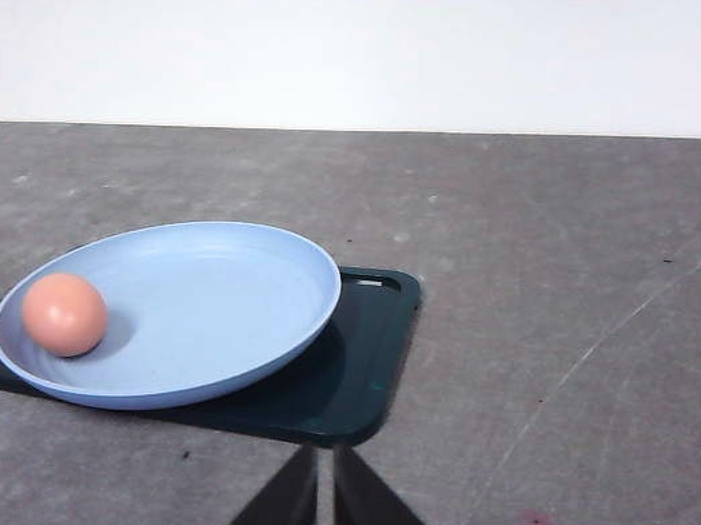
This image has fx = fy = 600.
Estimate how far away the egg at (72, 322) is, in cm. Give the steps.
Physical size ≈ 4.9 cm
Edges: (33, 283), (95, 345)
Size in the image = sqrt((95 - 33)^2 + (345 - 283)^2) = 88 px
Distance from the camera = focal length * physical size / size in the image = 600 * 4.9 / 88 = 33.4 cm
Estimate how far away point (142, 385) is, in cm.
31.9
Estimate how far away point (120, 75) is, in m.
0.738
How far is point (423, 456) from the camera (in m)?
0.279
